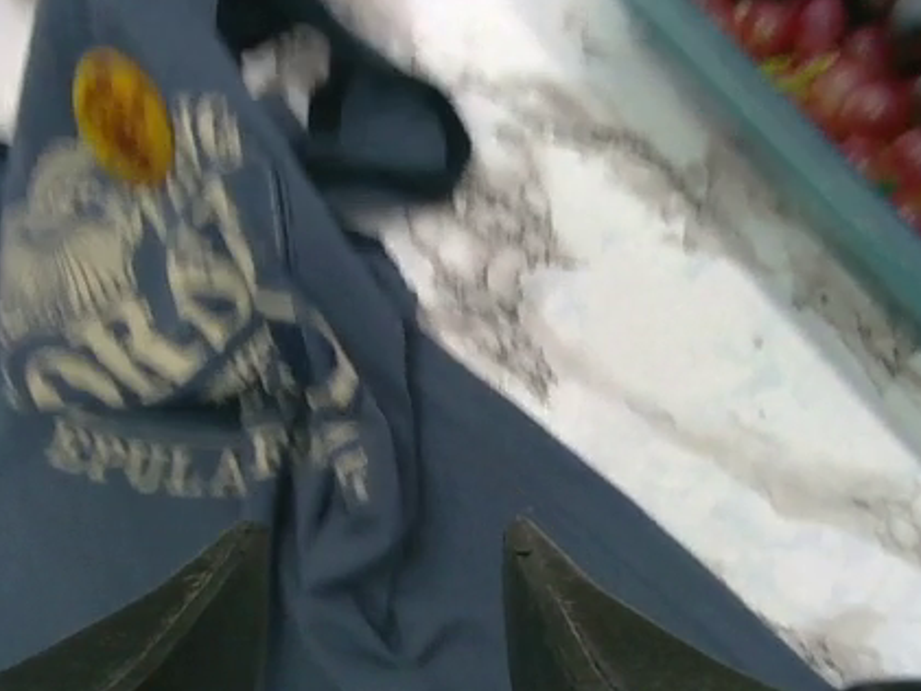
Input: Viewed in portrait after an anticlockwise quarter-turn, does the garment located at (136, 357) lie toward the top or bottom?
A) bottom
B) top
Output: A
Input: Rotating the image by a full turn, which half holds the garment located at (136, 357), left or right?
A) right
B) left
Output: B
